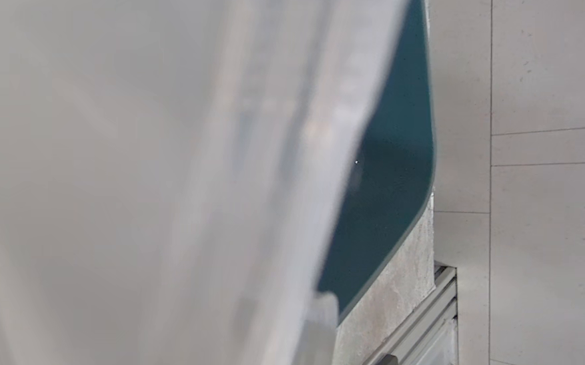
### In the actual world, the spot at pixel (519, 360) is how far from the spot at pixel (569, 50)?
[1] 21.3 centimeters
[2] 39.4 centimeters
2

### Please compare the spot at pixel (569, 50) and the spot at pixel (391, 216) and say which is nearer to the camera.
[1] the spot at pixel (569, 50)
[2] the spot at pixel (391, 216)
2

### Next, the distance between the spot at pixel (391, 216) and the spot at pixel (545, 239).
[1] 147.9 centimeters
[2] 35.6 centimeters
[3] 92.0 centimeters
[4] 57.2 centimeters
2

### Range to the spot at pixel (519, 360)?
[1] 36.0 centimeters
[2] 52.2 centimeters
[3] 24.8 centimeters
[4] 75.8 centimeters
4

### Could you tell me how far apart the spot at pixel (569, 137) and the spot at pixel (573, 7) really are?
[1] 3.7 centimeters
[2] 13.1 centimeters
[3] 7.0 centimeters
2

